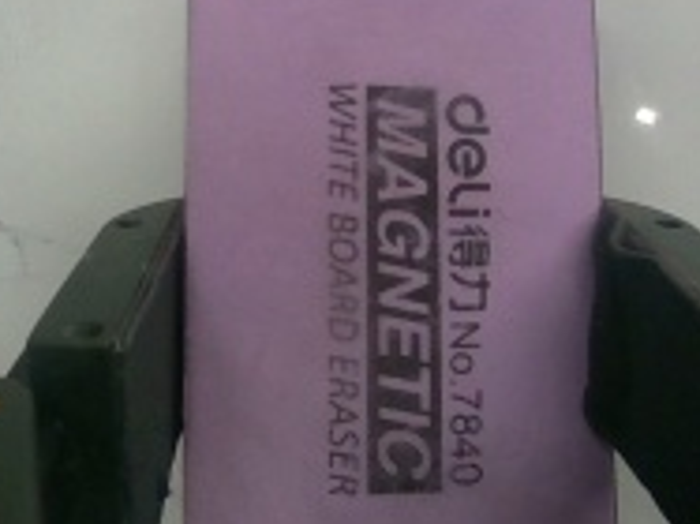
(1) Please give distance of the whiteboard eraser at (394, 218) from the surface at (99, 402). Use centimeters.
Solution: 3.6 centimeters
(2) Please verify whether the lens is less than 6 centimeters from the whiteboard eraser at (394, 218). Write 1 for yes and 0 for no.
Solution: 0
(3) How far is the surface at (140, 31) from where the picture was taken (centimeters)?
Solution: 14.3 centimeters
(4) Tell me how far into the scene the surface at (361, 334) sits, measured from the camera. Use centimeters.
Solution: 8.6 centimeters
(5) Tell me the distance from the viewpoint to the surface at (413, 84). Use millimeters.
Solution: 88 millimeters
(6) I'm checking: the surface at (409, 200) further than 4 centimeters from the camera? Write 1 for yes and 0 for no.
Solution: 1
